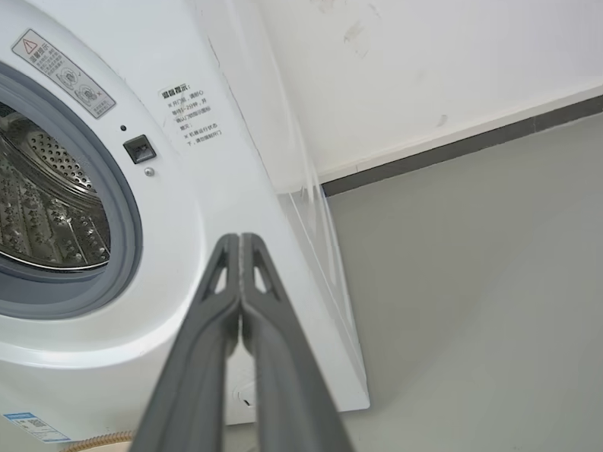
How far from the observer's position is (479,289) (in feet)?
2.233

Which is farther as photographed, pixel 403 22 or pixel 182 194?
pixel 403 22

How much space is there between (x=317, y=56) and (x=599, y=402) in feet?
2.448

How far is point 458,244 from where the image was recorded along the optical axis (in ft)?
2.538

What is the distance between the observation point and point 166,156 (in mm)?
316

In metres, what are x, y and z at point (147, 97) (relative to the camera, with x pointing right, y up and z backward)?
(-0.116, 0.097, -0.266)

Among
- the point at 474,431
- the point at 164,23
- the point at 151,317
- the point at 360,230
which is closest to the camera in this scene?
the point at 164,23

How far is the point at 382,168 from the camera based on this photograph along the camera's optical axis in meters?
1.003

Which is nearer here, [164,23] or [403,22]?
[164,23]

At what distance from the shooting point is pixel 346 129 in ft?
3.073

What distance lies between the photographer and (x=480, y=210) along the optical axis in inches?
32.49

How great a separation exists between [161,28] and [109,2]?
0.121 feet

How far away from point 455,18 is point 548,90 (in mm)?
275

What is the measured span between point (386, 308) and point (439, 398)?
0.181m

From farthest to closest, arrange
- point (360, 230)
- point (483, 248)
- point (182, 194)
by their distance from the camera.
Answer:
point (360, 230)
point (483, 248)
point (182, 194)

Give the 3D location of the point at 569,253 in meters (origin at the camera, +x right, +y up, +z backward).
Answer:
(0.432, -0.045, -0.684)

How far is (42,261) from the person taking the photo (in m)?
0.521

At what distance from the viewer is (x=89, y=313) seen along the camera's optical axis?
0.442 metres

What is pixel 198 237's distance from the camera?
1.170 ft

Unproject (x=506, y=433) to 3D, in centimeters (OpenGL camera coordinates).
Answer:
(25.1, -25.7, -50.3)

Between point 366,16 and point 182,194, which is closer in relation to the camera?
point 182,194

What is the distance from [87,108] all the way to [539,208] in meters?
0.794

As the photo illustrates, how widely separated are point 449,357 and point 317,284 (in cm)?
31.9
